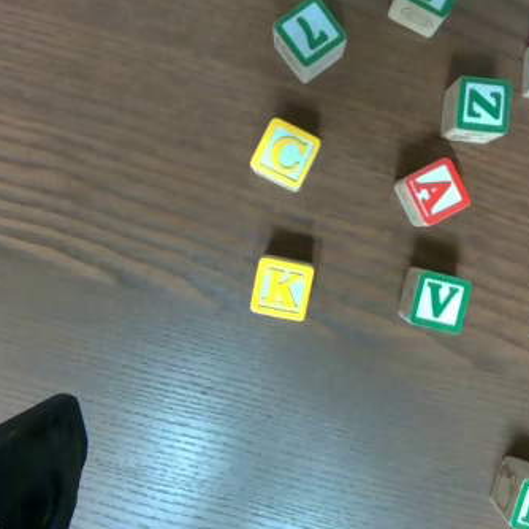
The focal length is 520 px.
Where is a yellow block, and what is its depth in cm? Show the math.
Position in the image: (287, 148)
Edge pixels: (272, 179), (298, 128)
Size in pixels = sqrt((298 - 272)^2 + (179 - 128)^2) = 57 px
Physical size ≈ 3.0 cm
Distance = focal length * physical size / size in pixels = 520 * 3.0 / 57 = 27.4 cm
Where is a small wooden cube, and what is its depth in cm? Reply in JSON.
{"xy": [309, 35], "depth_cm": 27.6}
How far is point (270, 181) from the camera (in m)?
0.306
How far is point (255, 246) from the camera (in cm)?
30.6
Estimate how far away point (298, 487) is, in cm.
31.1
